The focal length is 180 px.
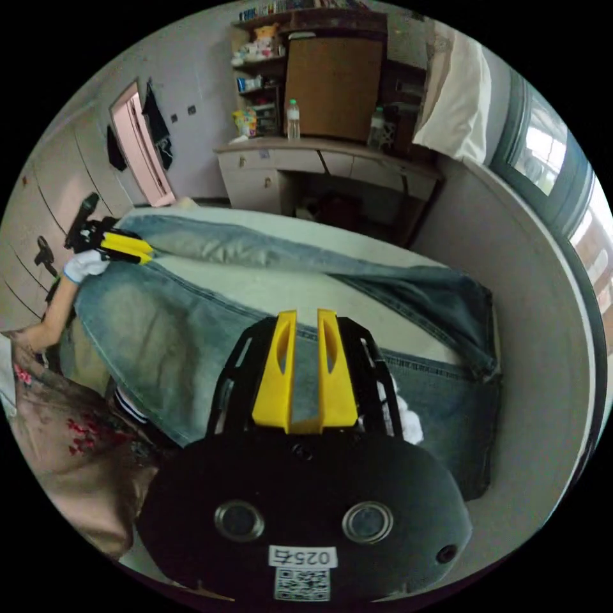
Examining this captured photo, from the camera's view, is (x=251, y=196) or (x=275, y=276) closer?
(x=275, y=276)

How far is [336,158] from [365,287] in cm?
85.5

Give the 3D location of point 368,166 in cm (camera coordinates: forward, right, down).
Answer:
(69.3, 30.0, -73.0)

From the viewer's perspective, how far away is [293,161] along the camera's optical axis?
0.788m

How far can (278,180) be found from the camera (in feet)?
3.021

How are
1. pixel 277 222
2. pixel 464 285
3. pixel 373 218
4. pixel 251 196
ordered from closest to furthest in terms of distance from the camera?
1. pixel 464 285
2. pixel 277 222
3. pixel 251 196
4. pixel 373 218

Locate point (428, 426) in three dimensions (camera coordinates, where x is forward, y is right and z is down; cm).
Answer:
(16.4, 14.8, 14.0)

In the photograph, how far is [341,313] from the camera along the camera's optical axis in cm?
26.4

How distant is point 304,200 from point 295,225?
4.341 feet

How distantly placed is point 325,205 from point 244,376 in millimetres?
1594

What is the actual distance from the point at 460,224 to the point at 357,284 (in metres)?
0.609

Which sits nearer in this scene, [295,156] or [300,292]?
[300,292]

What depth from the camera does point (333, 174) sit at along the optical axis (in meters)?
0.794

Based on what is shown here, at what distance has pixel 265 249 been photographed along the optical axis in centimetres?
29.4

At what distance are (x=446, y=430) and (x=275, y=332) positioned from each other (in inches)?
9.73

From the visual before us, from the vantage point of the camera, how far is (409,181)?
2.232ft

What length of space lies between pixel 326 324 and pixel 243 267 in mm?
249

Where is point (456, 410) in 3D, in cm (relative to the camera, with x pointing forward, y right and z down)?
(16.9, 19.9, 13.1)

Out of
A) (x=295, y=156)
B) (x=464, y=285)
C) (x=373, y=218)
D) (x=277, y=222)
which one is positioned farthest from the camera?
(x=373, y=218)

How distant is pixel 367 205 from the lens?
1.407 meters

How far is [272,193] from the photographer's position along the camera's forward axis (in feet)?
3.343

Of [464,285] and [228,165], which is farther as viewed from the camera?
[228,165]

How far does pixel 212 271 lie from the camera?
11.69 inches
